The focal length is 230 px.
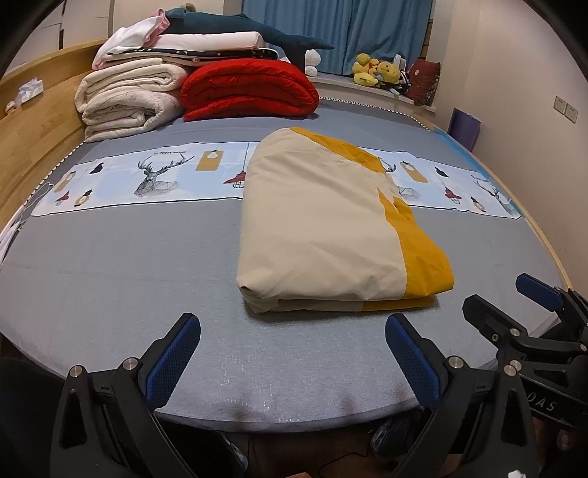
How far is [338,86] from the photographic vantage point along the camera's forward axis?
1.101 m

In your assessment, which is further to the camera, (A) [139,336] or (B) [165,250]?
(B) [165,250]

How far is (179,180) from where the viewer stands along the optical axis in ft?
1.537

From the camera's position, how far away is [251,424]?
18.8 cm

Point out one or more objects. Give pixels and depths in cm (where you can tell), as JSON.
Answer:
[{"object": "grey bed", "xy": [110, 276], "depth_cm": 28.1}, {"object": "red quilt", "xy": [250, 88], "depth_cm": 69.6}, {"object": "printed deer strip", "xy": [154, 177], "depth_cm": 47.6}, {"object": "wooden headboard", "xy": [33, 129]}]

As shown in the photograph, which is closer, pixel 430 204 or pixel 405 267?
pixel 405 267

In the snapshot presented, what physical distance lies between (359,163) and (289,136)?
0.148 m

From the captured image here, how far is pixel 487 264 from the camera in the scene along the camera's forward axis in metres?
0.376

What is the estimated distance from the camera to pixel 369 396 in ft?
0.705

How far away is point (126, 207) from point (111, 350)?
0.318m

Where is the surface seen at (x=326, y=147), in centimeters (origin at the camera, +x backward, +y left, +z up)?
(-41.2, -6.5, 20.0)

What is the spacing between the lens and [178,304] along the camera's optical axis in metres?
0.272

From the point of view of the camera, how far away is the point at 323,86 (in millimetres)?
1104

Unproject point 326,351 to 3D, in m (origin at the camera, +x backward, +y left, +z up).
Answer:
(-0.252, -0.040, -0.124)

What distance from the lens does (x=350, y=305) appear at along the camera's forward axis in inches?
10.86

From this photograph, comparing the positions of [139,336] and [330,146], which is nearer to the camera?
[139,336]

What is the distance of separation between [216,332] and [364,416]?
208mm

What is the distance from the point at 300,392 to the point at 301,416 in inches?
1.15
